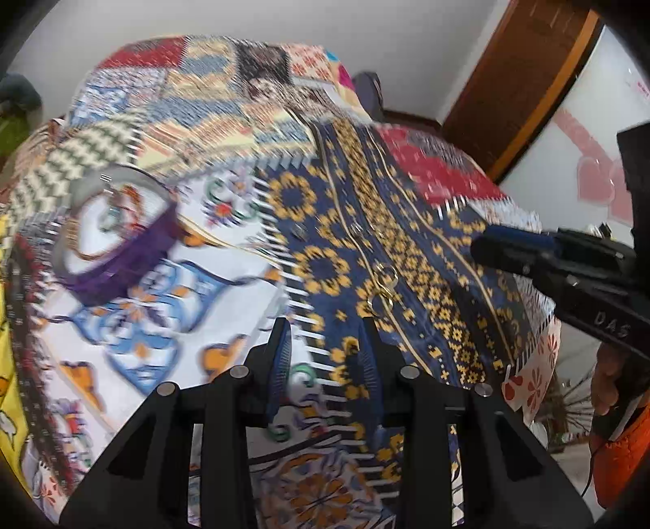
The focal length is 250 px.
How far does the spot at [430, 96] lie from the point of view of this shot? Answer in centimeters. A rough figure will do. The camera is 158 centimeters from the spot at [430, 96].
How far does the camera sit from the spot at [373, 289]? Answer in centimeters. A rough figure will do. Looks like 18 centimeters.
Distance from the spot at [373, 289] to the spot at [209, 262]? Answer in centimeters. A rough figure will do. Best guess: 12 centimeters.
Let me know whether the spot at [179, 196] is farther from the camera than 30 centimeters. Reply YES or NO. NO
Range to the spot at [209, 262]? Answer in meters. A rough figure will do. 0.15 meters.
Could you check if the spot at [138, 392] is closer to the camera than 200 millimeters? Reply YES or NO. YES
